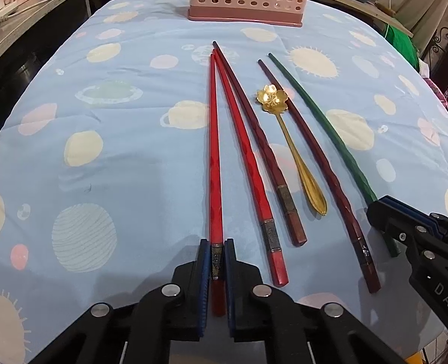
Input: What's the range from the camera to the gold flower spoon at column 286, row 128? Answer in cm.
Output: 17.9
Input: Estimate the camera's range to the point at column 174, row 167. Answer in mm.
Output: 153
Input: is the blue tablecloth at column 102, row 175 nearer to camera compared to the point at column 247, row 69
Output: yes
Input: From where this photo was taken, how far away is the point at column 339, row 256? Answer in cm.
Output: 13.1
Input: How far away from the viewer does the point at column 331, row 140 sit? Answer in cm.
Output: 18.0
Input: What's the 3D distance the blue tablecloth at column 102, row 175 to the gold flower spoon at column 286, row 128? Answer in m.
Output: 0.144
